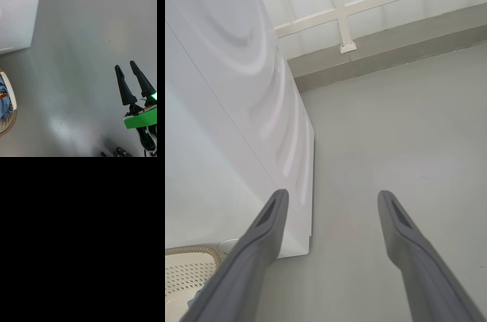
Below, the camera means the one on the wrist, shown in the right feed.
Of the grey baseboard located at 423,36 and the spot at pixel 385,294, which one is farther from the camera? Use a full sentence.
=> As for the spot at pixel 385,294 and the grey baseboard located at 423,36, the farther away is the grey baseboard located at 423,36.
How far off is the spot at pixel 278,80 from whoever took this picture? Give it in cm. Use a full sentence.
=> From the lens, the spot at pixel 278,80 is about 53.2 cm away.
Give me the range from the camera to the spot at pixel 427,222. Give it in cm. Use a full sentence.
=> The distance from the camera to the spot at pixel 427,222 is 45.4 cm.
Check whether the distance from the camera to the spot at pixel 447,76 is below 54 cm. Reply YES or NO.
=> NO.
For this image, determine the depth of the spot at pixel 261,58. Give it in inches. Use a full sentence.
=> From where the picture was taken, the spot at pixel 261,58 is about 17.8 in away.
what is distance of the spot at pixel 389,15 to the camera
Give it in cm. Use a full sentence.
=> The estimated depth of the spot at pixel 389,15 from the camera is 110.8 cm.
